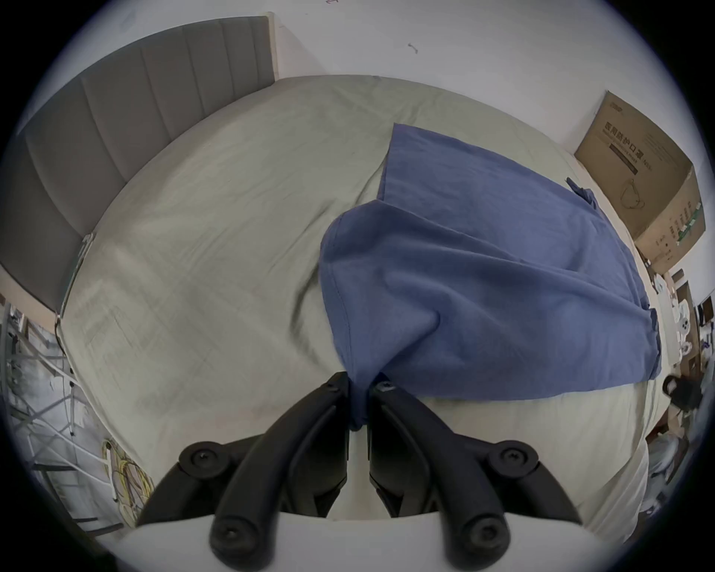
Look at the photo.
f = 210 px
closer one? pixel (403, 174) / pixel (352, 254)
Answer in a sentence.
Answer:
The closer one is pixel (352, 254).
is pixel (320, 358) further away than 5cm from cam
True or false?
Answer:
true
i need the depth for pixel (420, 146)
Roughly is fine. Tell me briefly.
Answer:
24cm from the camera.
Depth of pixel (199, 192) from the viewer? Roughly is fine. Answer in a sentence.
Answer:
Pixel (199, 192) sits about 19cm away.
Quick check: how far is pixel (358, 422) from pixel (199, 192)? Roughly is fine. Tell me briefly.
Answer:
About 28cm apart.
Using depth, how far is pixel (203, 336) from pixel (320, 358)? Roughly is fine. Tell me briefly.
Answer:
About 8cm apart.
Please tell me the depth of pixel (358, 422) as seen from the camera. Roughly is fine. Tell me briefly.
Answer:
Roughly 9cm.
